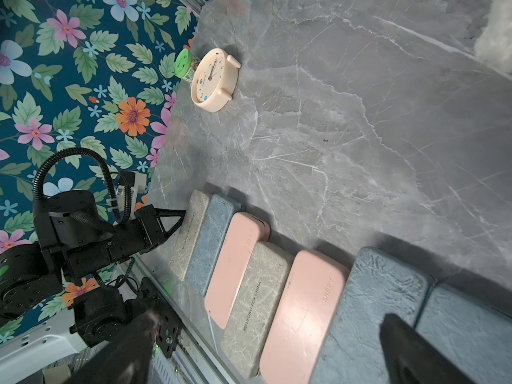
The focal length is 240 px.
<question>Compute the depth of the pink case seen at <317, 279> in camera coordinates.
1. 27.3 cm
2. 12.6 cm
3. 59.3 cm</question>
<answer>1</answer>
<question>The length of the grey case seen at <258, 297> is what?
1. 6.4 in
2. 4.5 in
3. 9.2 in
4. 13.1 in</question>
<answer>1</answer>
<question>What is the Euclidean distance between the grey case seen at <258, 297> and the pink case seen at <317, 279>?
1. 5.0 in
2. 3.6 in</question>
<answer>2</answer>
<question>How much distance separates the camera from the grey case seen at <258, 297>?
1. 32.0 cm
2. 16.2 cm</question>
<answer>1</answer>
